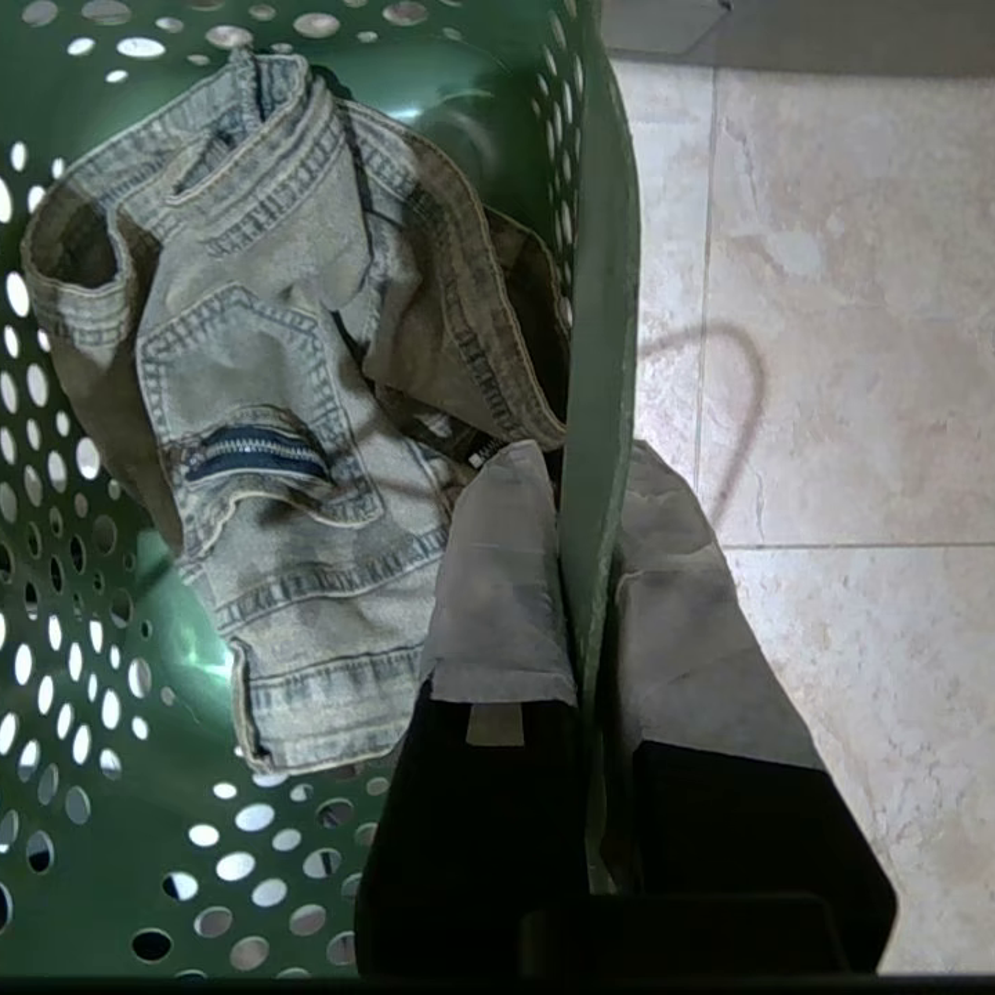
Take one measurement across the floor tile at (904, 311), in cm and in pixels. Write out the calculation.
True size ≈ 39.9 cm
Opposite edges: (894, 542), (915, 81)
Apparent size = √((915 − 894)² + (542 − 81)²) = 461 px
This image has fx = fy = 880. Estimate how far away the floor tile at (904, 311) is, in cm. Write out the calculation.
Depth = focal length × true size / apparent size = 880 × 39.9 / 461 = 76.2 cm
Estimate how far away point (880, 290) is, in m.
0.759
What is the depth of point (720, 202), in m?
0.736
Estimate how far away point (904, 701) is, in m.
0.845
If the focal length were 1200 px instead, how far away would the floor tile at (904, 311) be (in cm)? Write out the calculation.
Depth = focal length × true size / apparent size = 1200 × 39.9 / 461 = 103.9 cm
